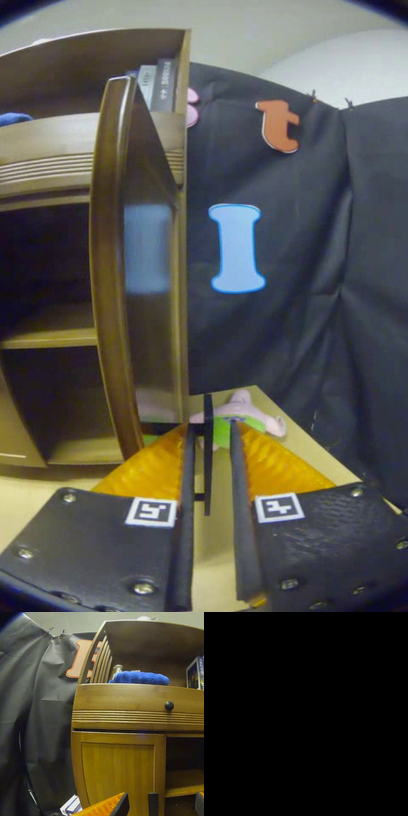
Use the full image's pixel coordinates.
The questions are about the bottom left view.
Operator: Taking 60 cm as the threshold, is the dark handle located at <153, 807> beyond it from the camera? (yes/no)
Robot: no
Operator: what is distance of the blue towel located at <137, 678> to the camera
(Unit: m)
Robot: Around 0.391 m.
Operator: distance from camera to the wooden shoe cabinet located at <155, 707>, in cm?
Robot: 34.3 cm.
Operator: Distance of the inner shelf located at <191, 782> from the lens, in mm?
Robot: Around 361 mm.
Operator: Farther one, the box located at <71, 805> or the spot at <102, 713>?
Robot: Probably the box located at <71, 805>.
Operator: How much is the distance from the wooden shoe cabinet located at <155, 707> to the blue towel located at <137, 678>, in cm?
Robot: Close to 11.9 cm.
